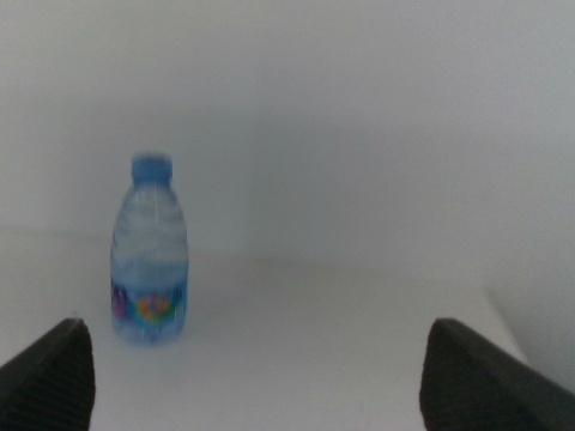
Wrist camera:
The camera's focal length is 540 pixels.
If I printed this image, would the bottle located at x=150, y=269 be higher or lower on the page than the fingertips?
The bottle located at x=150, y=269 is higher in the image.
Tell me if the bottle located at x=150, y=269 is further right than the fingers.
Nope.
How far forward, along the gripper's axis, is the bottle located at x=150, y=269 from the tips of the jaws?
Looks like 29.6 cm.
